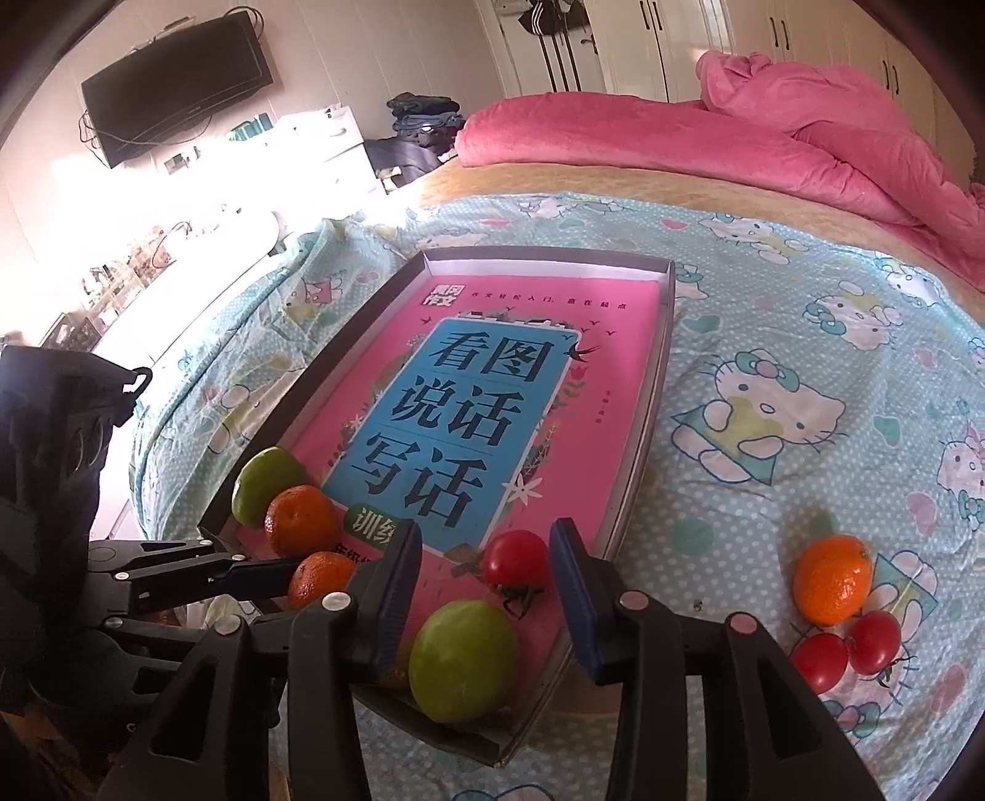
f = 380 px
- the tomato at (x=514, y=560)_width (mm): 29
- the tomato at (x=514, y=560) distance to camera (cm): 14.2
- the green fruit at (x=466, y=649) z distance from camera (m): 0.113
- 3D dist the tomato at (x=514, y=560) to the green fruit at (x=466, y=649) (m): 0.042
